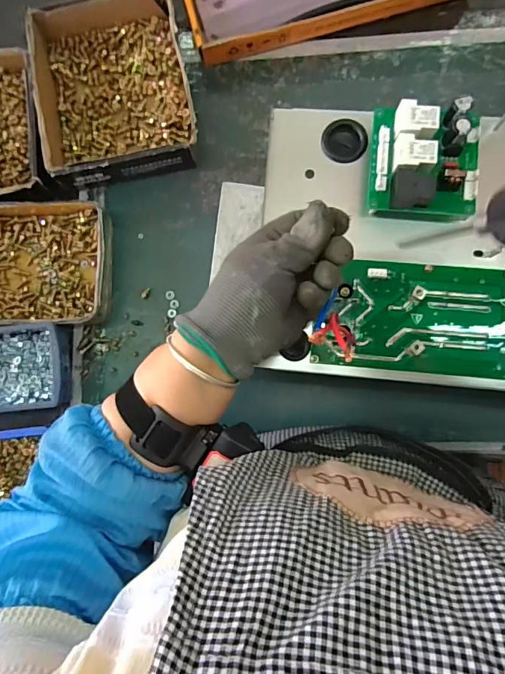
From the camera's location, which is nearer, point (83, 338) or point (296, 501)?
point (296, 501)

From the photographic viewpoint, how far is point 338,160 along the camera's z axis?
396mm

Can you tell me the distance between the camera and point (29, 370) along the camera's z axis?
0.476 metres

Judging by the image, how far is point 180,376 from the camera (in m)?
0.297

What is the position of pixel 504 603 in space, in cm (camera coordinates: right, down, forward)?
(10.6, 11.2, 18.3)

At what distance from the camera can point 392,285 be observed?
0.380m

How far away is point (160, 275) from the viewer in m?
0.508

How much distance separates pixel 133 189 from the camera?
51.6 centimetres

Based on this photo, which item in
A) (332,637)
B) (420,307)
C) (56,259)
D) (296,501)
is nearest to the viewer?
(332,637)

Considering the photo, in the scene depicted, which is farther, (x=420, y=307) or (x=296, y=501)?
(x=420, y=307)

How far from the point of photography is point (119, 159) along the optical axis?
1.516 feet

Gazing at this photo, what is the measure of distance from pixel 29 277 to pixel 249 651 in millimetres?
473

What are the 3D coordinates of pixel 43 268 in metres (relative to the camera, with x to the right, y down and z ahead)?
(-0.252, -0.083, 0.499)

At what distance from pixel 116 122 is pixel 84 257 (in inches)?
6.83

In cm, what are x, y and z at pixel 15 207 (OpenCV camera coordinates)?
(-28.6, -15.6, 49.5)

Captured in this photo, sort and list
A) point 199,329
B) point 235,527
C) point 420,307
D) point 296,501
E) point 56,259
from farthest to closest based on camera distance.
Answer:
point 56,259 → point 420,307 → point 199,329 → point 296,501 → point 235,527

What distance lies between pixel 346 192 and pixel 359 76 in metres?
0.223

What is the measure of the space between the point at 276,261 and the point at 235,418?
9.22 inches

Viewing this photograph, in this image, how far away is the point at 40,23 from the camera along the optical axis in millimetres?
495

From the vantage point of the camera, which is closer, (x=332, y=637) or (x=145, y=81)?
(x=332, y=637)

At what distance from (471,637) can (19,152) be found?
58.4 cm

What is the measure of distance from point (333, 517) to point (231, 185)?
29.5 centimetres

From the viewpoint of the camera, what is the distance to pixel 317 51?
51.7 centimetres
